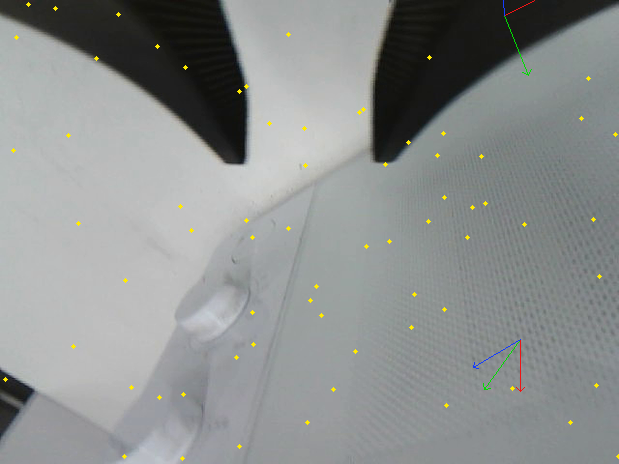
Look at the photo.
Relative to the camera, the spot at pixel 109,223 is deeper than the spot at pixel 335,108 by 7.7 cm.
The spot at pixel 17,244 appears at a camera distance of 36.5 cm.
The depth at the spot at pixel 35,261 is 37.5 cm.
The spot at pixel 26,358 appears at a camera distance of 46.1 cm.
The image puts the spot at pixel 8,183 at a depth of 33.0 cm.
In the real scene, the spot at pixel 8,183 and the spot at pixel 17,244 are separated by 5.1 cm, point to point.
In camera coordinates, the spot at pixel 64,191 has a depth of 32.8 cm.
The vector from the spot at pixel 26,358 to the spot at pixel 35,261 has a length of 12.6 cm.
